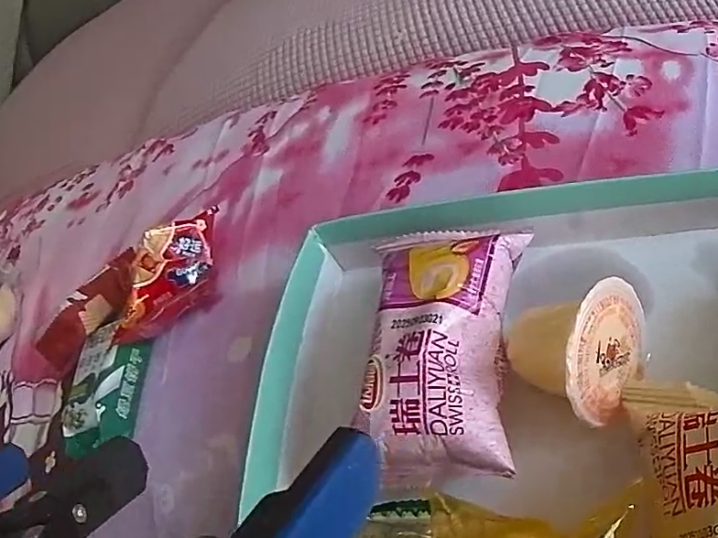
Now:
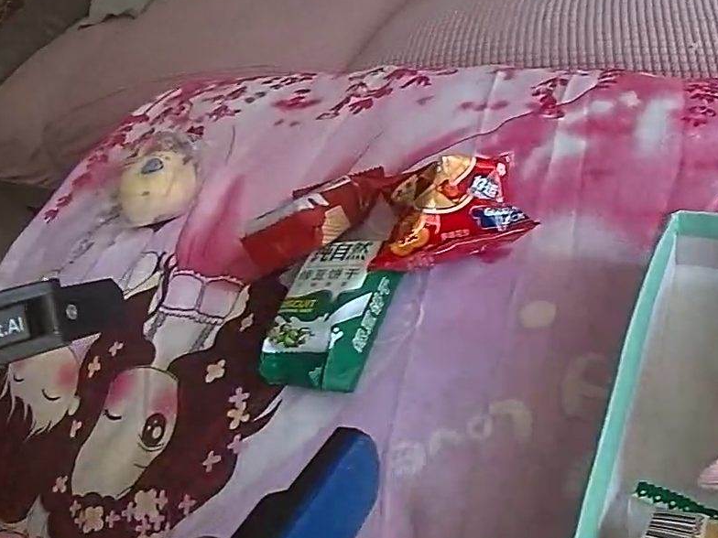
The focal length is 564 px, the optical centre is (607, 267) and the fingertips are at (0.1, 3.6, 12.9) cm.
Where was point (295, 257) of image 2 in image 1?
[72, 350]
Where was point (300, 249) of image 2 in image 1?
[74, 342]
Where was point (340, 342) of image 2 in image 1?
[105, 415]
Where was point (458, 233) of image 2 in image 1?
[164, 297]
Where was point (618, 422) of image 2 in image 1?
[269, 440]
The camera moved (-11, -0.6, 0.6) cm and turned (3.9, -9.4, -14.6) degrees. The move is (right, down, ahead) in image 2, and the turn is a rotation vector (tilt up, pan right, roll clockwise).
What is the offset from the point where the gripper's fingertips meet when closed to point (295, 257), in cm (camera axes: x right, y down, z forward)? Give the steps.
Same point in image 1: (72, 350)
Lens distortion: too large to triangulate
Depth ≈ 23.3 cm
Right of the camera ≈ -14.5 cm
Down from the camera ≈ -0.5 cm
From the fingertips = (right, down, depth) − fingertips = (-14.5, -0.5, 23.3) − (0.1, 3.6, 12.9) = (-14.6, -4.1, 10.4) cm
Between the fingers? no
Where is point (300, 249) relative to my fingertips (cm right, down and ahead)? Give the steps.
Same point in image 1: (74, 342)
Lens distortion: too large to triangulate
Depth ≈ 23.0 cm
Right of the camera ≈ -14.0 cm
Down from the camera ≈ -0.9 cm
From the fingertips = (right, down, depth) − fingertips = (-14.0, -0.9, 23.0) − (0.1, 3.6, 12.9) = (-14.1, -4.5, 10.1) cm
Between the fingers? no
